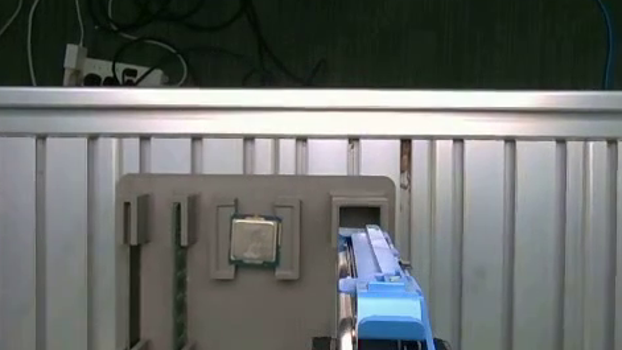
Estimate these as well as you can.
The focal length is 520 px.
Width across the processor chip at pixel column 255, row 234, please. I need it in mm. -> 36 mm
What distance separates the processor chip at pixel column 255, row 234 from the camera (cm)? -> 37.9 cm
